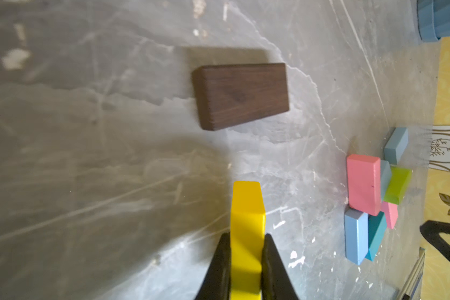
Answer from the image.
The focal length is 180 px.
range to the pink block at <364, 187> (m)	0.200
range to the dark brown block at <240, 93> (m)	0.097
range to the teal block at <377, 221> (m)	0.256
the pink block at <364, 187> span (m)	0.062
